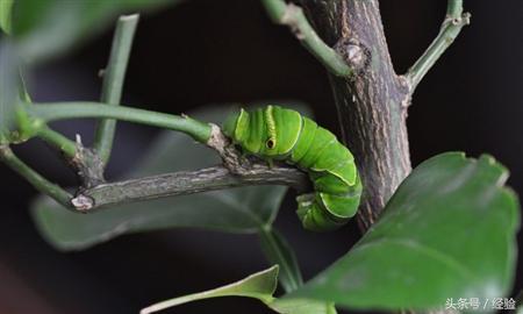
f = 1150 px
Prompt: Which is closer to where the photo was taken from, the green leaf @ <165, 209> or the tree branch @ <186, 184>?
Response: That would be the tree branch.

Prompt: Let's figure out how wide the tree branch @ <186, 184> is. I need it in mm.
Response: 4 mm, roughly.

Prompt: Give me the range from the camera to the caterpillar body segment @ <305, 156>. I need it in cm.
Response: I'd say 24.9 cm.

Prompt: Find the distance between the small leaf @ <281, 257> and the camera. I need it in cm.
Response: Roughly 30.4 cm from the viewpoint.

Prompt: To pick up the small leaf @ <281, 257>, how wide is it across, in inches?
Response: roughly 0.3 in

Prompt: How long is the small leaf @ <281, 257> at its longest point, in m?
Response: Around 0.018 m, longest side.

